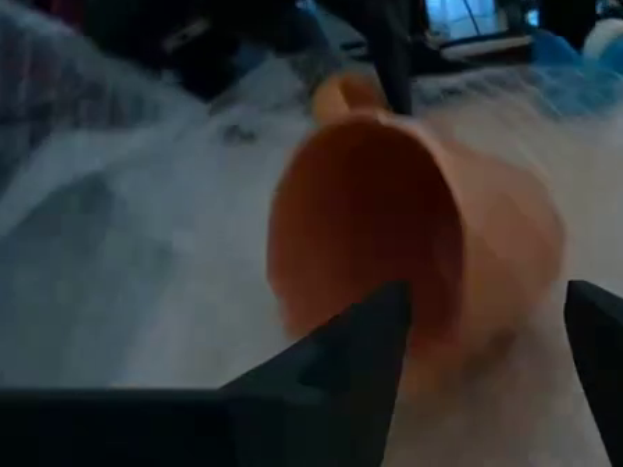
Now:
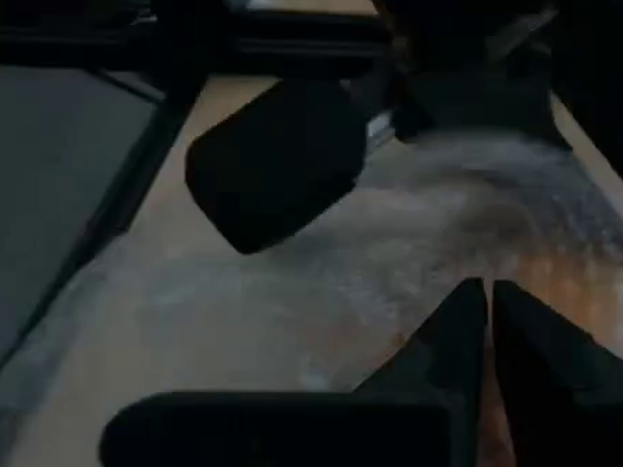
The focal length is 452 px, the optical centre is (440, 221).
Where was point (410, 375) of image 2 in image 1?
on the gripper
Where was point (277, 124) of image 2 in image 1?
moved
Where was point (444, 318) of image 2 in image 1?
on the gripper
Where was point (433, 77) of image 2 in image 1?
moved
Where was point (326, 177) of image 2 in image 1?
moved
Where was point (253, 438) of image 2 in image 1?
on the gripper
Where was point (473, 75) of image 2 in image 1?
moved
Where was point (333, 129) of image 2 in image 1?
moved
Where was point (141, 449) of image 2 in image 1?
on the gripper
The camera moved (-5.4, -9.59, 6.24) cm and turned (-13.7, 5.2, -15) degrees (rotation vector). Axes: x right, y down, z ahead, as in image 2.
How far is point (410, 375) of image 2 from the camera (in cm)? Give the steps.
Match in image 1: it moves with the camera, so can't triangulate
Depth ≈ 6.1 cm
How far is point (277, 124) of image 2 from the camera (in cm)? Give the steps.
Match in image 1: it moved, so can't triangulate
Depth ≈ 10.6 cm
